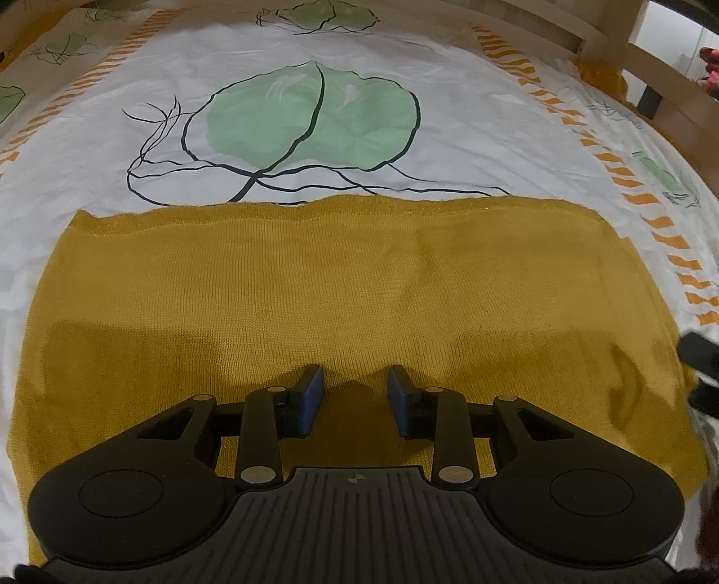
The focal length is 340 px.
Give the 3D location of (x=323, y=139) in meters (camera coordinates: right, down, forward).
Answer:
(-0.026, -0.132, 0.251)

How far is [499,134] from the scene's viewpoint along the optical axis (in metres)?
0.293

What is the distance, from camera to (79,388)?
0.113 m

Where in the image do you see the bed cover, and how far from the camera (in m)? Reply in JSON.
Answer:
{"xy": [449, 112], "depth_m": 0.303}

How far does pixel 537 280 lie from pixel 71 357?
0.259 metres

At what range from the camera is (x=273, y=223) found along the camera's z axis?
0.185 m

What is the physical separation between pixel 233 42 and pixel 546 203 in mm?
541

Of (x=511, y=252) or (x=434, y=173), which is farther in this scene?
(x=434, y=173)

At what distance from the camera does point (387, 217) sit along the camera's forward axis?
7.54 inches

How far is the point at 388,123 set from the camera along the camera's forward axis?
0.899 ft

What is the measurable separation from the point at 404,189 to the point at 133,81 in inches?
17.29

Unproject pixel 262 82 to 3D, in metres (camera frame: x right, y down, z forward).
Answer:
(-0.106, -0.249, 0.313)

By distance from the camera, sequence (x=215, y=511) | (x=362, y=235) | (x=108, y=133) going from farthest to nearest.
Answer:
(x=108, y=133)
(x=362, y=235)
(x=215, y=511)

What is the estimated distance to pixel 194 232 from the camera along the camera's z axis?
6.86 inches

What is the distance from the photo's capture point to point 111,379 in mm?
120

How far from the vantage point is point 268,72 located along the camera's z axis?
0.338 m

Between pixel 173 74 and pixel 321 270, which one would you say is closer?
pixel 321 270

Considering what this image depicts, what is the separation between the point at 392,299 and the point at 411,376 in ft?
0.131
